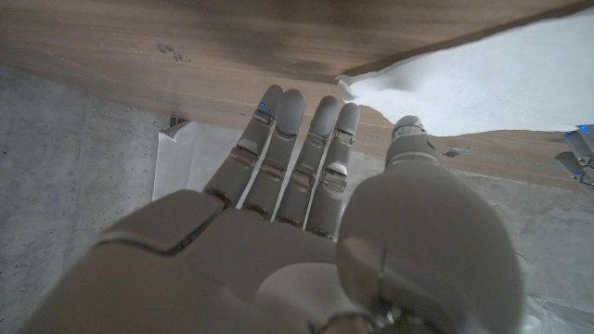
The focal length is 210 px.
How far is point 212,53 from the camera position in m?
0.156

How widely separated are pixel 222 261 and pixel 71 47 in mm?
295

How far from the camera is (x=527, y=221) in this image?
51.3 centimetres

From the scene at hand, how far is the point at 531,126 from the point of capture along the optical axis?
162 mm

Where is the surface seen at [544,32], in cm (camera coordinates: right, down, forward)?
(9.2, -4.9, 7.8)

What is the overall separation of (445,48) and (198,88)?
264mm

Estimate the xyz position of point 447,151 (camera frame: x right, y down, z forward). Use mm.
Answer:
(236, -33, 332)

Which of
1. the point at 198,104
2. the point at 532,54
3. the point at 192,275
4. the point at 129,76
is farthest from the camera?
the point at 198,104

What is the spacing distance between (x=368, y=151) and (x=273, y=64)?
444 mm

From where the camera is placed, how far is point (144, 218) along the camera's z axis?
61 mm

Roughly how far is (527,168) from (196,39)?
0.500 m

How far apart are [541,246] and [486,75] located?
0.651m

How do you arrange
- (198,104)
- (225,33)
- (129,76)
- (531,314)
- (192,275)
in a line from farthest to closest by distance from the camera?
(531,314) → (198,104) → (129,76) → (225,33) → (192,275)

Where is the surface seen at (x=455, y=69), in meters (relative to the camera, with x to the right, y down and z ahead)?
(0.083, -0.052, 0.111)

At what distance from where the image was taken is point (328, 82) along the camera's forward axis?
16.6 cm

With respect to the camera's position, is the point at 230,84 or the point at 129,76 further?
the point at 129,76

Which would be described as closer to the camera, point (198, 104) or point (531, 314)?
point (198, 104)

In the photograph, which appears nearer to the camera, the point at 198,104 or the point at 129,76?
the point at 129,76

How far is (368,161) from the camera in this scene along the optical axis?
59.1 centimetres

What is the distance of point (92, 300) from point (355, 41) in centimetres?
13.2

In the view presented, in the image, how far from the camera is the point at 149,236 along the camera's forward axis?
57 mm

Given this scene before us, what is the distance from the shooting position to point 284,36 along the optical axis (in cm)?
11.6

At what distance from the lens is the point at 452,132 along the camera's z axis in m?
0.217
